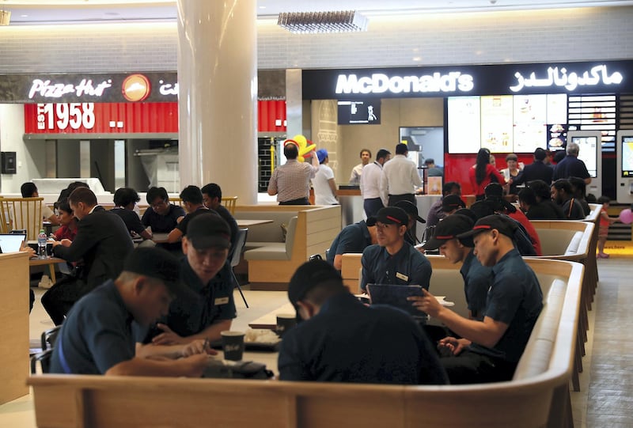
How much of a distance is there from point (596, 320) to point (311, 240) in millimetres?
3304

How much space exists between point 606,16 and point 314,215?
6.58 m

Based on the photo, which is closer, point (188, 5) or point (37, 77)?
point (188, 5)

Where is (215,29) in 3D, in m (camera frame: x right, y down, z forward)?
(-1.20, -2.19, 10.51)

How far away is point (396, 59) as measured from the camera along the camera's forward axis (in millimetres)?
14227

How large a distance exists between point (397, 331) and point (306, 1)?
10.9 m

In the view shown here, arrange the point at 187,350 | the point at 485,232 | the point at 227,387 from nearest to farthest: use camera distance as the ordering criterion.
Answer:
the point at 227,387, the point at 187,350, the point at 485,232

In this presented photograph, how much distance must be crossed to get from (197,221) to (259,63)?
11.6m

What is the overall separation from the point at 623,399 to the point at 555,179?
7991mm

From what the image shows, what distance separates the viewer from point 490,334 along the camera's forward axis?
3684mm

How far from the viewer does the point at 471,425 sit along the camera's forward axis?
83.3 inches

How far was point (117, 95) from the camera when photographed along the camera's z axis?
15211 mm

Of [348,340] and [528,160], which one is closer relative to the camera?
[348,340]

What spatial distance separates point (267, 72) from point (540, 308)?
37.3 feet

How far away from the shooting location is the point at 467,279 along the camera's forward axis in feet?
14.2

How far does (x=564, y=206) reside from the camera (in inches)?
367

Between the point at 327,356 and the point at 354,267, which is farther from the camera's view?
the point at 354,267

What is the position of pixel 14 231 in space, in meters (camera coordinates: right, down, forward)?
(-2.59, 0.15, 7.58)

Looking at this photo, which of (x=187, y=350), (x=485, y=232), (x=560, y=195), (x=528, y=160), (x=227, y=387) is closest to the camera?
(x=227, y=387)

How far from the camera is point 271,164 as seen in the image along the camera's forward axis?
50.9ft

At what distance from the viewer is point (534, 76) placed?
45.2 ft

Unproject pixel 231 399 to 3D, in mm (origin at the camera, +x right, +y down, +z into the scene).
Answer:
(-214, 468, 2221)

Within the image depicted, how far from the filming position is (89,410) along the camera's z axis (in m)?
2.30
